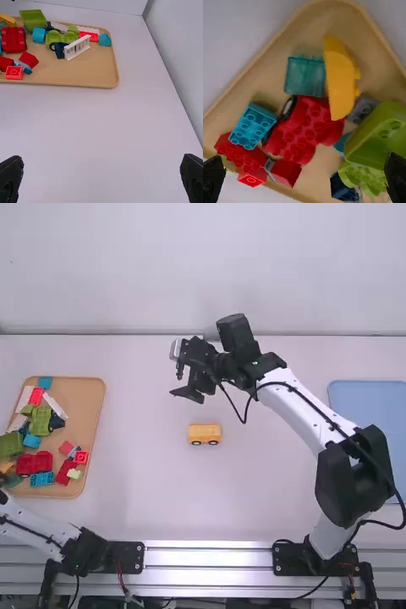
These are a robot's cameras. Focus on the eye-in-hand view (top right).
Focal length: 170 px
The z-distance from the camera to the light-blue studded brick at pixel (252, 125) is 7.0 inches.
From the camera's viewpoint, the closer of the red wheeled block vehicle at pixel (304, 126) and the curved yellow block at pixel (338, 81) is the curved yellow block.
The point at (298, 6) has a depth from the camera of 4.9 inches.
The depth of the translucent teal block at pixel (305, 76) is 5.4 inches.
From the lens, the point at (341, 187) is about 9.5 inches away.
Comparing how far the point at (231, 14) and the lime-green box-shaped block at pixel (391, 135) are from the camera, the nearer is the point at (231, 14).
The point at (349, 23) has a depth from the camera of 5.0 inches.
